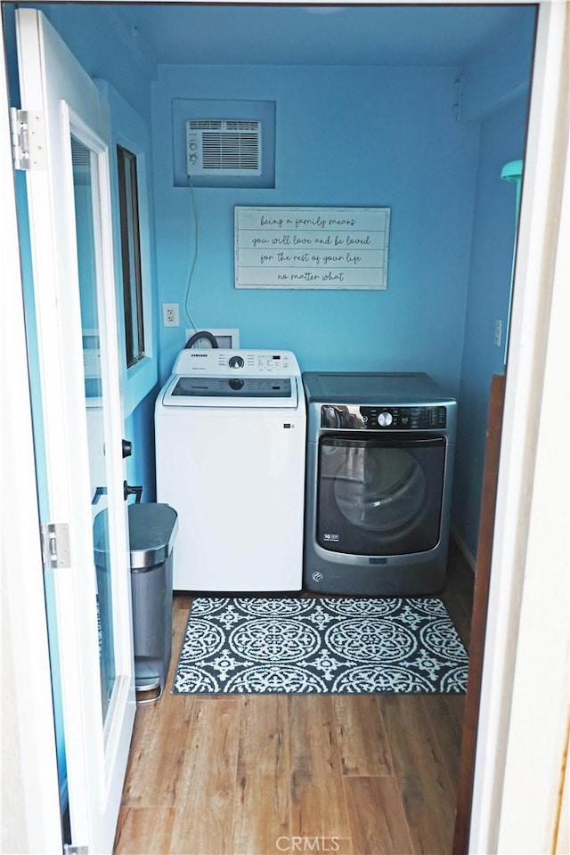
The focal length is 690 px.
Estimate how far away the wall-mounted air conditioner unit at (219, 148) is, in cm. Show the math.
Opposite edges: (186, 147), (262, 147)
Physical size ≈ 35.4 cm
Size in the image = 262 - 186 = 76 px
Depth = focal length * physical size / size in the image = 690 * 35.4 / 76 = 321.4 cm
